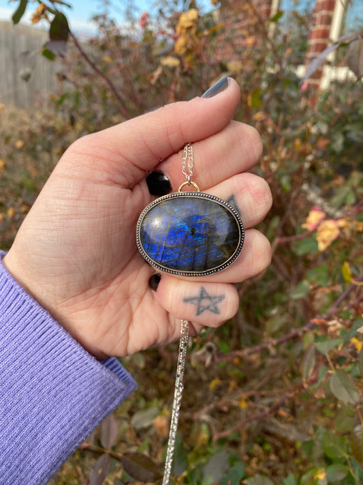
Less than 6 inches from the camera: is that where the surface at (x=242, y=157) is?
no
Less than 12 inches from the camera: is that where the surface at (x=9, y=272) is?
yes
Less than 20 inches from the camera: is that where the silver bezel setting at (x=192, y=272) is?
yes
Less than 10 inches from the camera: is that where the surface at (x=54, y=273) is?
yes
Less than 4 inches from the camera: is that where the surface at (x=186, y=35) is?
no
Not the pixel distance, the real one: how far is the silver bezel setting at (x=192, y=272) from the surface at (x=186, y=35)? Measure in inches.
4.8 inches
